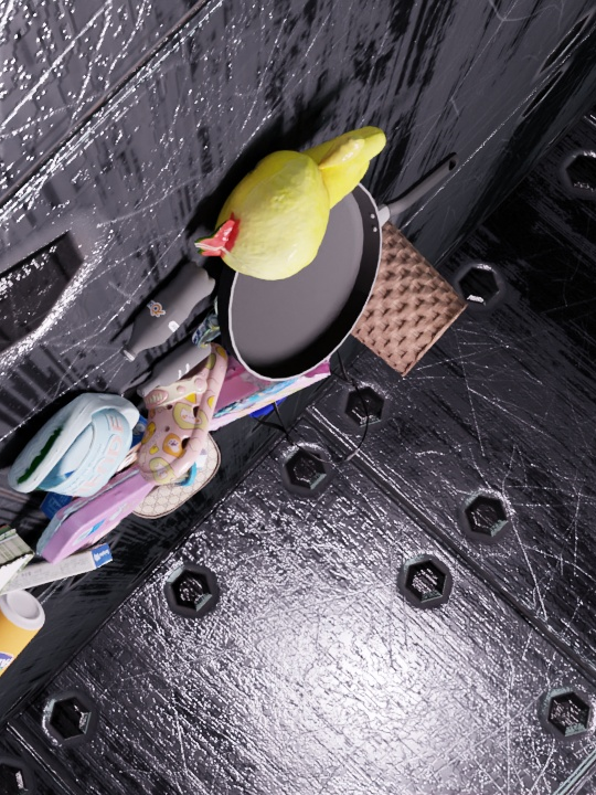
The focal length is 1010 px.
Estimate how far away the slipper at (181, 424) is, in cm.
120.4
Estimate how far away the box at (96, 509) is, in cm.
124.5
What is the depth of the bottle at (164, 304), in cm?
94.7
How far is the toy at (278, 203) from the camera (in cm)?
91.1
